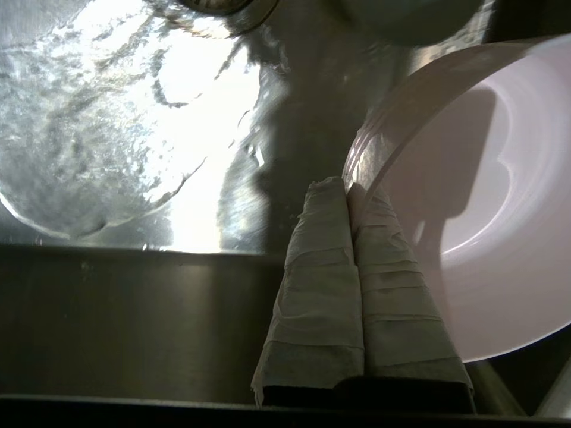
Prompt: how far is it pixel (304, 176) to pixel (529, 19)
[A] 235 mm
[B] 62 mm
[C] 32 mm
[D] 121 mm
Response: [A] 235 mm

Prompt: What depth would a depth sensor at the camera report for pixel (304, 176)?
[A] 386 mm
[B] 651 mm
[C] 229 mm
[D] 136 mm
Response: [A] 386 mm

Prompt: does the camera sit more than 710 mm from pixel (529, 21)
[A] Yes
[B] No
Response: [B] No

